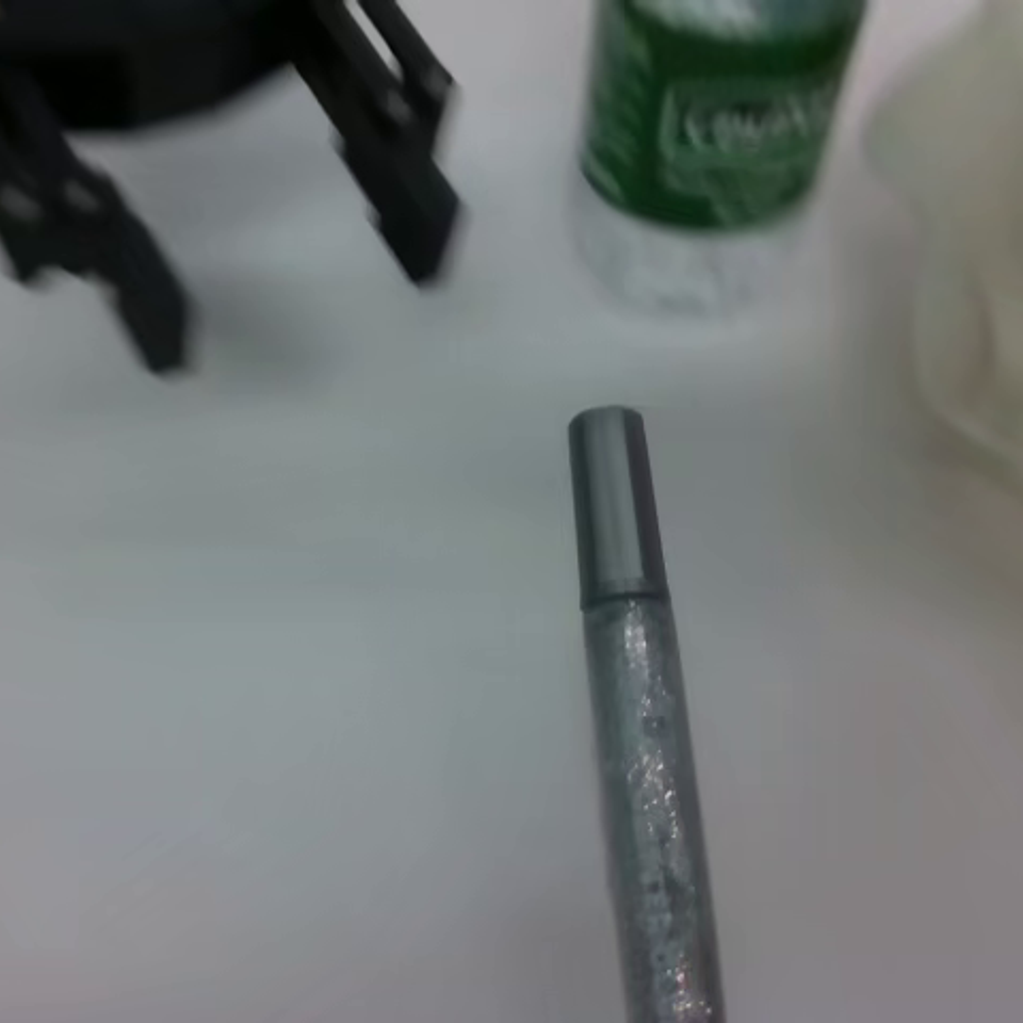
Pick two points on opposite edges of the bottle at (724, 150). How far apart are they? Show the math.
Actual size ≈ 5.4 cm
Endpoints: (584, 136), (821, 161)
Apparent size = √((821 - 584)² + (161 - 136)²) = 238 px
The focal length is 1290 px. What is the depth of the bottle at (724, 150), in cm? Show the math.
Depth = focal length · actual size / apparent size = 1290 · 5.4 / 238 = 29.3 cm
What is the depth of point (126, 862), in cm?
25.6
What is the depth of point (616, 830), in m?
0.25
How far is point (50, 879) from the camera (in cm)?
25.5
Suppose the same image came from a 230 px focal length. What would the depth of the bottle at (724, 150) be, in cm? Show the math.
Depth = focal length · actual size / apparent size = 230 · 5.4 / 238 = 5.2 cm
